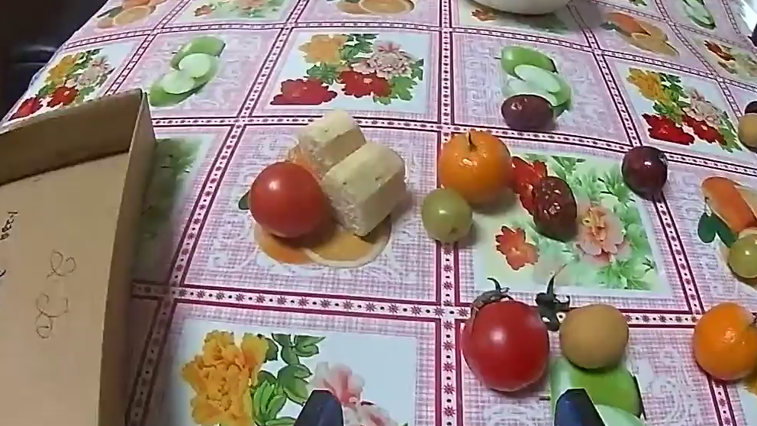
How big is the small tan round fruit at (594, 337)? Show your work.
True span: about 2.6 cm
Edge pixels: (594, 304), (594, 369)
Span in the image = 369 - 304 = 65 px
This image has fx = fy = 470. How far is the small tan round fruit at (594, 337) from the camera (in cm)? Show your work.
Depth = focal length * true span / span in the image = 470 * 2.6 / 65 = 18.8 cm
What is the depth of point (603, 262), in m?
0.221
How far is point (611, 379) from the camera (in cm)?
18.5
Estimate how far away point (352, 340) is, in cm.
18.3
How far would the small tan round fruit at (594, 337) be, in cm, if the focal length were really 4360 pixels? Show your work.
Depth = focal length * true span / span in the image = 4360 * 2.6 / 65 = 174.4 cm
